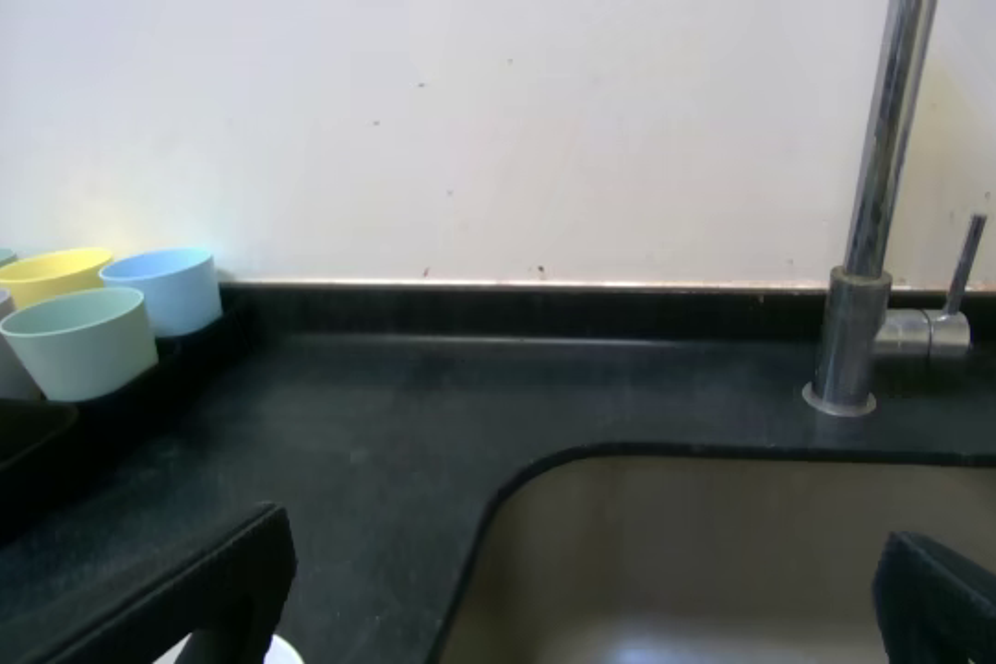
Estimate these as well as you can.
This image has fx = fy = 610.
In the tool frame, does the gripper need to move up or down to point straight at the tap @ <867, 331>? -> down
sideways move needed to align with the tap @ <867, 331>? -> 17.3 cm right
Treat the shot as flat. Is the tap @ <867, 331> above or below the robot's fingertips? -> above
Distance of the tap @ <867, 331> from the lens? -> 37.8 cm
